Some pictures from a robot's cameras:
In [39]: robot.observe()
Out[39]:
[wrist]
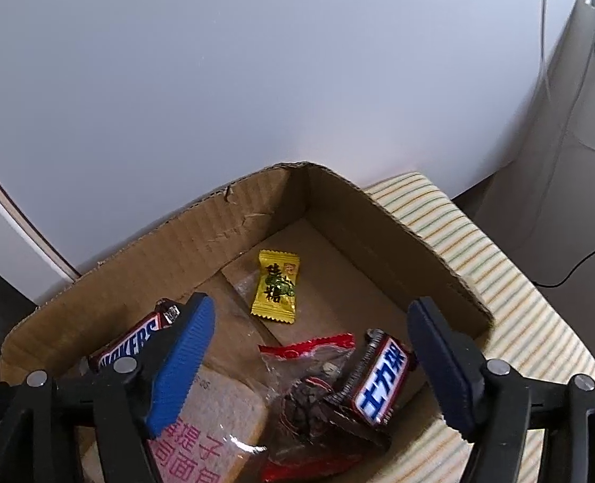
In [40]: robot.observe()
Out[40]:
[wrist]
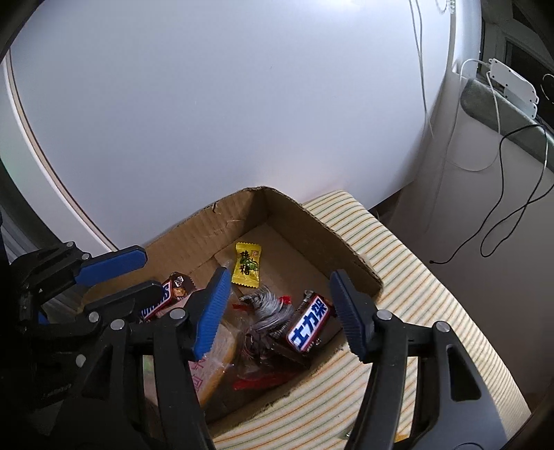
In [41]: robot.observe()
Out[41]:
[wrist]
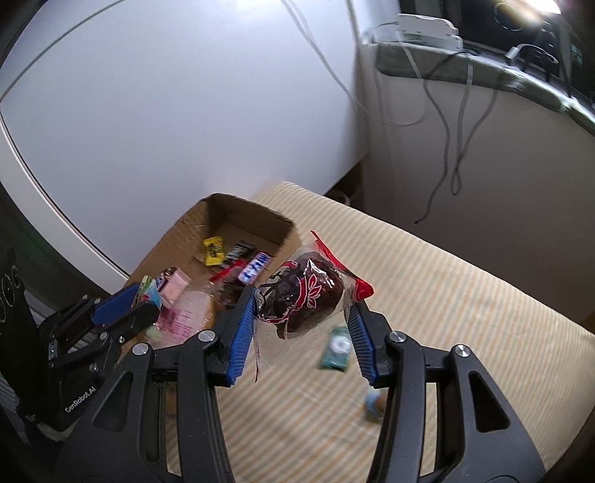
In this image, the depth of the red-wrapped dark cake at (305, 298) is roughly 9.7 centimetres.
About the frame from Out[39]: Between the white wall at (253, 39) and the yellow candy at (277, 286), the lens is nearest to the white wall.
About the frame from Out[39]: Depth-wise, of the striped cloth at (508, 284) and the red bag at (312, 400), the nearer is the red bag.
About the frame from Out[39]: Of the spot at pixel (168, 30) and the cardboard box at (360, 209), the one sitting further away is the cardboard box at (360, 209).
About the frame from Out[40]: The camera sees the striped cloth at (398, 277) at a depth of 20.4 centimetres.
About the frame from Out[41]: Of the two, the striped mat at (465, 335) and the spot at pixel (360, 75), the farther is the spot at pixel (360, 75).
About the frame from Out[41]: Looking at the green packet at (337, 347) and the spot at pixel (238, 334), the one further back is the green packet at (337, 347).
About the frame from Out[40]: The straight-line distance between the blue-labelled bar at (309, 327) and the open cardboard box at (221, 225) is 14.0 centimetres.
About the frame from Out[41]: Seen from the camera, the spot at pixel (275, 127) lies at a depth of 35.8 centimetres.
